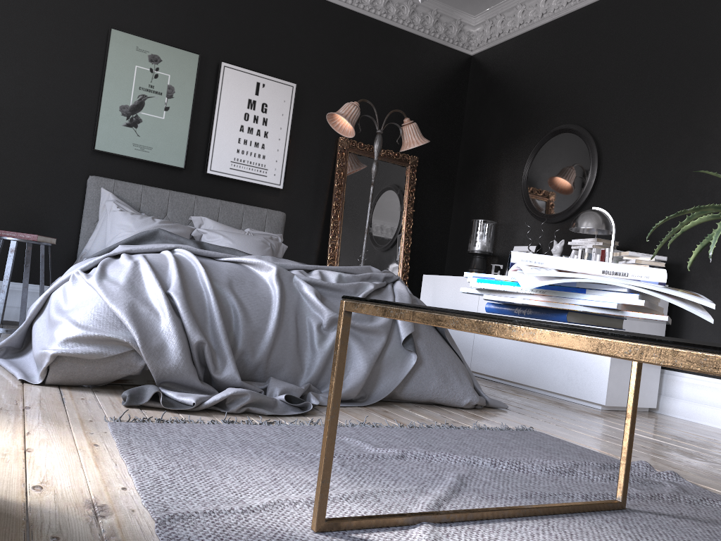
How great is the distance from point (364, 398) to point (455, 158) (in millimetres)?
4473

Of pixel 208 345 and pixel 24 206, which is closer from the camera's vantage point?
pixel 208 345

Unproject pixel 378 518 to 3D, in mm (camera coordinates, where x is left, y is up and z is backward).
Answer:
(-44, -581, -1539)

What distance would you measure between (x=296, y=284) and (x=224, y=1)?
3.71m

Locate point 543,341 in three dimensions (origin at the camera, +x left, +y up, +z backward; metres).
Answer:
(-0.27, -0.09, -0.91)

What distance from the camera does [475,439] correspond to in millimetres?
2781

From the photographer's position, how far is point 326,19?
6.37 m

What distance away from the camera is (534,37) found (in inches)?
251

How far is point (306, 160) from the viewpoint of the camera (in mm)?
6325

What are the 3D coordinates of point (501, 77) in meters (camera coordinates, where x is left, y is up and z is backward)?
(-1.53, 2.22, -6.75)

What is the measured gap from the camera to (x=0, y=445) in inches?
72.1

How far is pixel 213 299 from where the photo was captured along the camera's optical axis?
3.04 m

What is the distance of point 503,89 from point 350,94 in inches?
64.6

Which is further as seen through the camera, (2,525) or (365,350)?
(365,350)

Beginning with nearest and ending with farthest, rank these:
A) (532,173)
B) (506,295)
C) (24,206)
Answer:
(506,295), (24,206), (532,173)

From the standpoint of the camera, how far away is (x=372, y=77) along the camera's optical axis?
665 centimetres

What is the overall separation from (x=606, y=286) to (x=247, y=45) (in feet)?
18.4

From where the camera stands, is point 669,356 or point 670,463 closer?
point 669,356

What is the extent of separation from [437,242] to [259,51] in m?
2.80

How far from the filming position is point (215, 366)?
2.90 metres

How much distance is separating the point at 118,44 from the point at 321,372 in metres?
3.79

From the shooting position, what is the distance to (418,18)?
22.4ft

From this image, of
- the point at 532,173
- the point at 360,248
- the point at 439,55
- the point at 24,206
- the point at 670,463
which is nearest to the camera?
the point at 670,463
